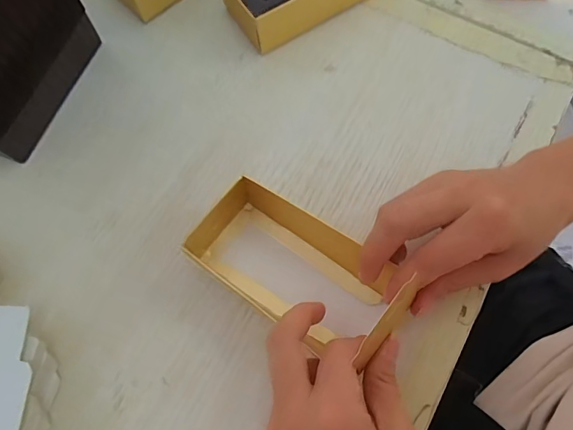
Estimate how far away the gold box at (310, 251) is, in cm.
24.4
